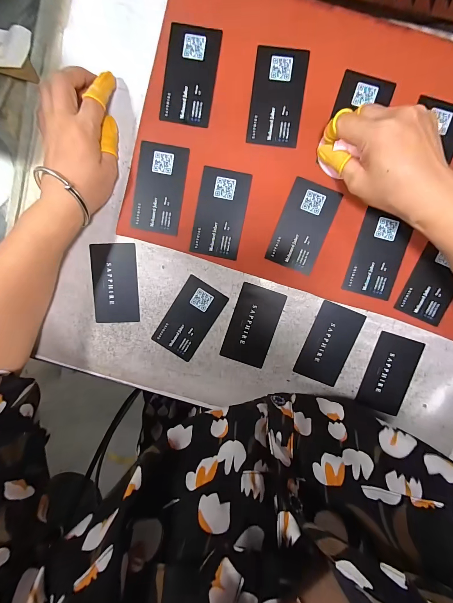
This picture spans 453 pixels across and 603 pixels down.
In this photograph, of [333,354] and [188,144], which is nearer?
[188,144]

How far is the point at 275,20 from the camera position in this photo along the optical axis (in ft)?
0.828

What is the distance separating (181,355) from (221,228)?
0.148m

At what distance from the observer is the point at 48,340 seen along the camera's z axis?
0.314 metres

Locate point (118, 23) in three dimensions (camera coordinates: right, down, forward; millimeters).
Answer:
(-107, -277, 268)

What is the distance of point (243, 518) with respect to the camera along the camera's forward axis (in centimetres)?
15.3

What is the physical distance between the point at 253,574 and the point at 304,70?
15.02 inches

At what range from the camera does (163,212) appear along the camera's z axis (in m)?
0.280

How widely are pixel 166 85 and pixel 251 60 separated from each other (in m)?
0.086

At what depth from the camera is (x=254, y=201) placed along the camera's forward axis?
275mm

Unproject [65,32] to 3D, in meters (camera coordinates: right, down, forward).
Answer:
(-0.161, -0.269, 0.269)

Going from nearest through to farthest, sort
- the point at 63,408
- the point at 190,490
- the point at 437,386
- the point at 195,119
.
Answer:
the point at 190,490 → the point at 195,119 → the point at 437,386 → the point at 63,408

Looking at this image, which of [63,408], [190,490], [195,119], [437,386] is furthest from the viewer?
[63,408]

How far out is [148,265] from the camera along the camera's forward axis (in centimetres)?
29.6

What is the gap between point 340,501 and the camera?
0.586 feet

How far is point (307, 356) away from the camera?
0.987ft

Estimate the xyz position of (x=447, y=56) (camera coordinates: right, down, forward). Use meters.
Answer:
(0.208, -0.231, 0.254)

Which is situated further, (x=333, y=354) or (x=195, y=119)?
(x=333, y=354)

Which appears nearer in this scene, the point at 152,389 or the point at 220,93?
the point at 220,93

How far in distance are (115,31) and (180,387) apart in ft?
1.234

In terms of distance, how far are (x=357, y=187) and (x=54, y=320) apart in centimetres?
34.3

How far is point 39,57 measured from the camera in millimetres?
272

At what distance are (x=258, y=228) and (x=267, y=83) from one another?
0.450ft
